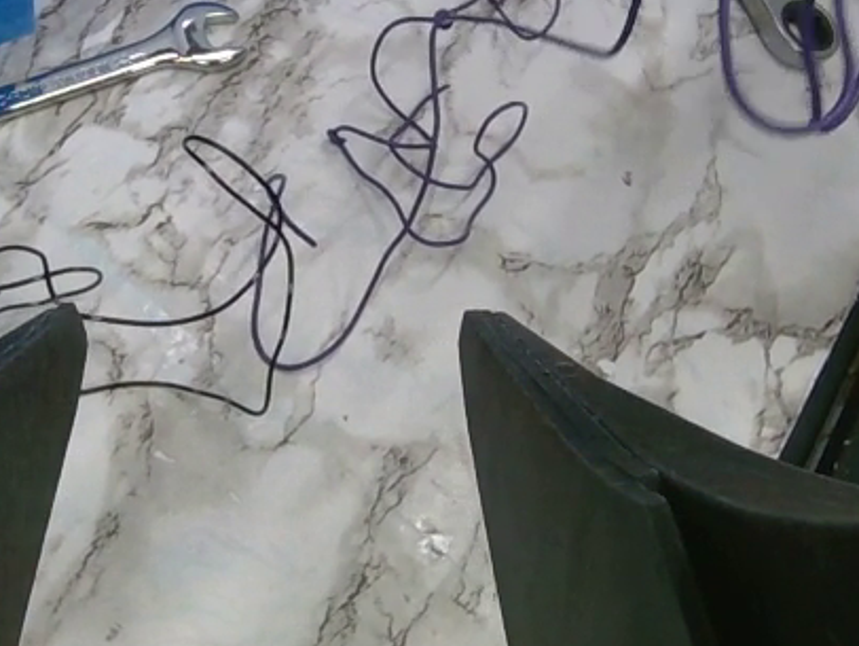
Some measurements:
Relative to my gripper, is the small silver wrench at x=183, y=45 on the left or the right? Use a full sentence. For alignment with the small silver wrench at x=183, y=45, the direction of travel is left.
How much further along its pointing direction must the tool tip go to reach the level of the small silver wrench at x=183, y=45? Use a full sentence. Looking down the gripper's axis, the fingertips are behind the small silver wrench at x=183, y=45 by 175 mm.
